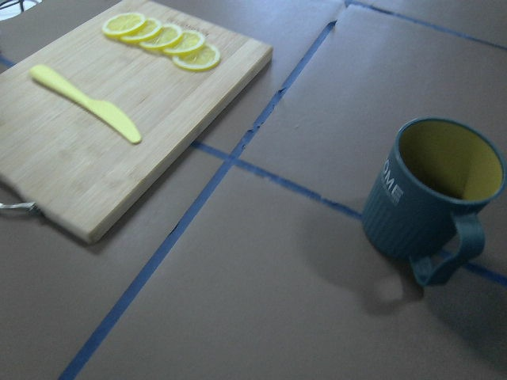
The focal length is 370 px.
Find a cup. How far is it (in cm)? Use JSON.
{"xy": [442, 172], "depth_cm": 32.4}
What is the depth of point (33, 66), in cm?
43.3
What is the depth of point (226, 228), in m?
0.335
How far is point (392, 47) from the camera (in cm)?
53.2
